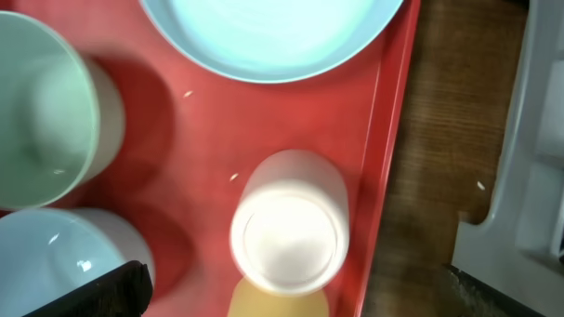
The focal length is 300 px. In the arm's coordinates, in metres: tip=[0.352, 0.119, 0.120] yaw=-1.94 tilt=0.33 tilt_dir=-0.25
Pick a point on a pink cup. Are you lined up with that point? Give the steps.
Pink cup: at (291, 228)
Where the gripper would land: (293, 230)
Gap right in the picture: about -0.002 m
Gap up in the picture: about 0.002 m
Picture right, in the arm's axes = (cos(yaw), sin(yaw)) = (cos(-1.94), sin(-1.94)) = (-0.361, -0.933)
Picture up, in the arm's axes = (-sin(yaw), cos(yaw)) = (0.933, -0.361)
Move = gap right * picture right + gap up * picture up = -0.002 * (-0.361, -0.933) + 0.002 * (0.933, -0.361) = (0.003, 0.001) m
New position = tip + move = (0.352, 0.119) + (0.003, 0.001) = (0.355, 0.120) m
Length of the move = sqrt(0.003^2 + 0.001^2) = 0.003 m
Lined up (within 0.02 m)? 0.003 < 0.02, so yes
